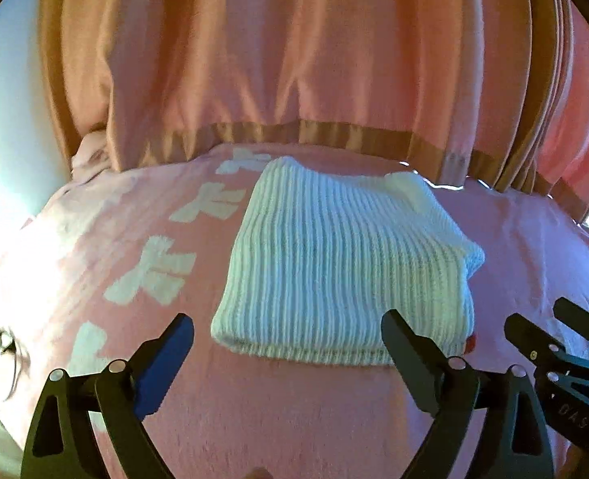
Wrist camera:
> Does the photo show a white rib-knit garment?
yes
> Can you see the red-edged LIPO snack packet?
no
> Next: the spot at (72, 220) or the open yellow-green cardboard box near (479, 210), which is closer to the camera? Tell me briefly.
I can't spot any open yellow-green cardboard box.
> Is the spot at (328, 211) nearer to the point the photo was taken from than the spot at (246, 33)?
yes
